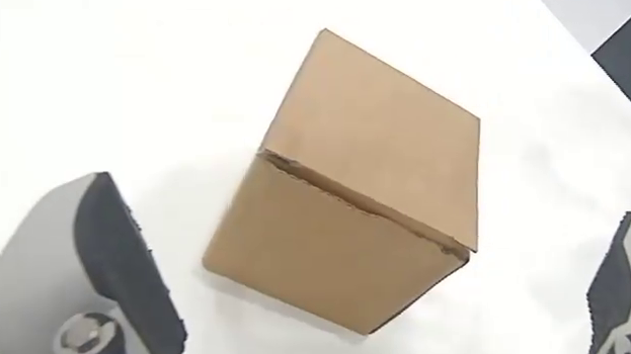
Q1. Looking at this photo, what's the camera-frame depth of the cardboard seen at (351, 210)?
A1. 6.5 in

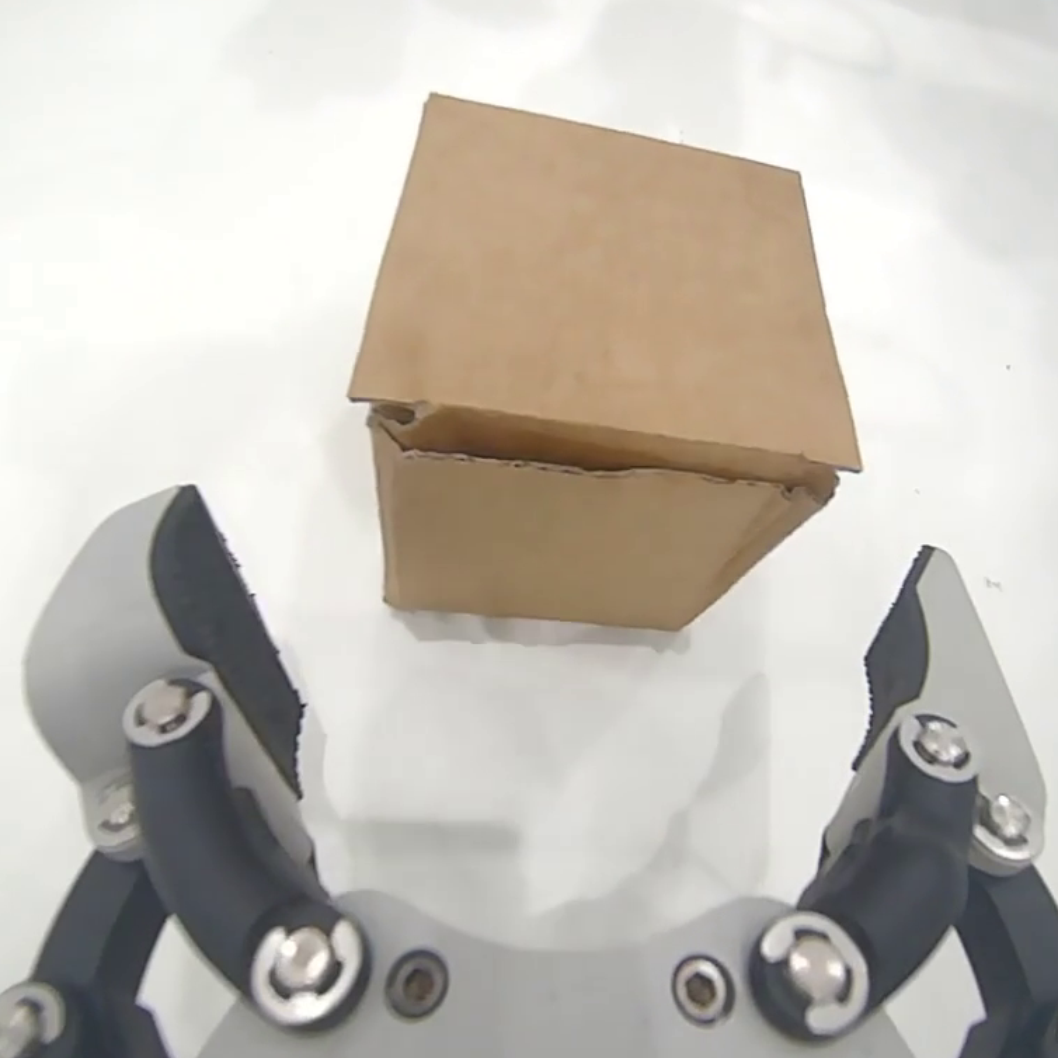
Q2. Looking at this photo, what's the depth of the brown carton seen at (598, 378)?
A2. 4.2 in

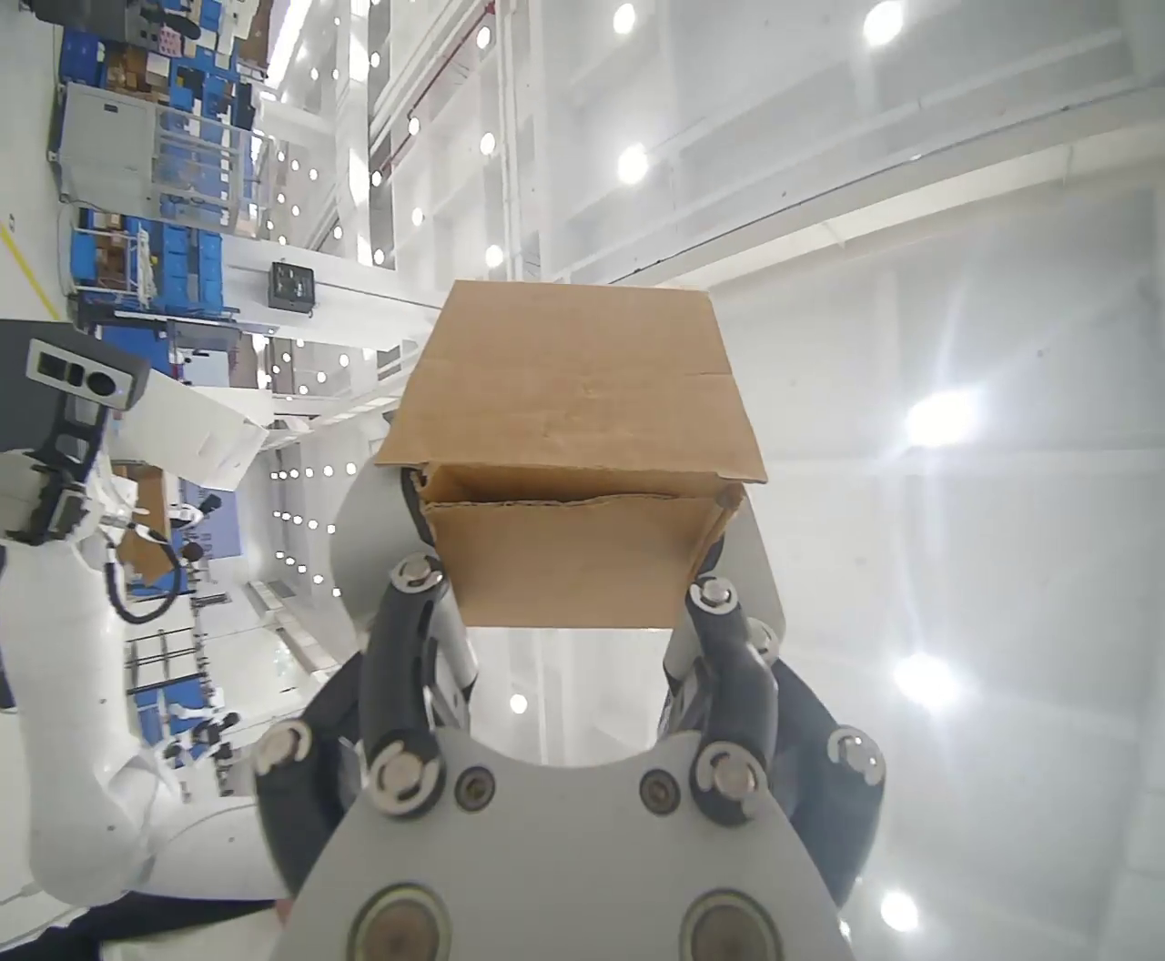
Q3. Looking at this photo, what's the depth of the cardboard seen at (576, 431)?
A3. 3.9 in

